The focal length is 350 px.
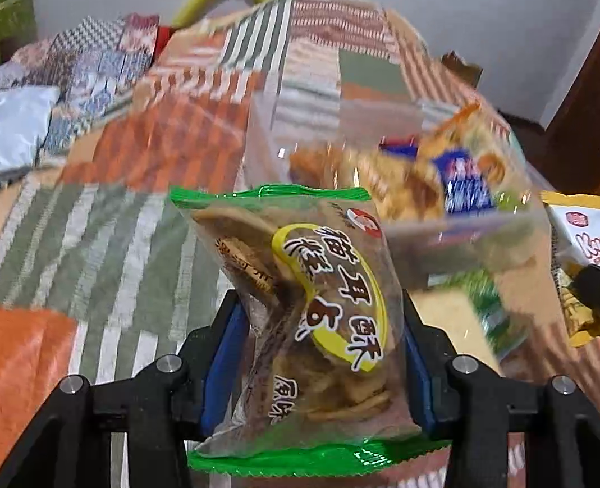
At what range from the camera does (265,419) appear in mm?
81

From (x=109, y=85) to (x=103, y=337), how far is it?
0.794 meters

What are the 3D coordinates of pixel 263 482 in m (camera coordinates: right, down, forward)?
(-0.021, 0.127, 0.150)

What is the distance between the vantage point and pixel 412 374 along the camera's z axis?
8.0 centimetres

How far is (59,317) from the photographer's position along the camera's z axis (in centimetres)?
17.7

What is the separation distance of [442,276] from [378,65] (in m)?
0.401

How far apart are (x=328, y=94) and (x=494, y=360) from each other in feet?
1.163

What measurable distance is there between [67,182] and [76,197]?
26mm

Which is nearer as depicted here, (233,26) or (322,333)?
(322,333)

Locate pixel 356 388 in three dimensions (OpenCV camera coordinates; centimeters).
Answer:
(1.3, 3.6, 7.8)

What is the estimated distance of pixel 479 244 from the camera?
22.3 centimetres

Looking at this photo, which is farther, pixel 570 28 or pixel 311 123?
pixel 570 28

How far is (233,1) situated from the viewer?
3.968ft

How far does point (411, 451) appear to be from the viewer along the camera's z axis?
8.0cm

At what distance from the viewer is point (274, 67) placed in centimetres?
43.2

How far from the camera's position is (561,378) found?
63 millimetres

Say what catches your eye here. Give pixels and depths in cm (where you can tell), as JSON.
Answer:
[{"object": "patchwork bedspread", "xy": [38, 241], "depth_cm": 21.4}, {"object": "green-edged clear snack bag", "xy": [301, 313]}]
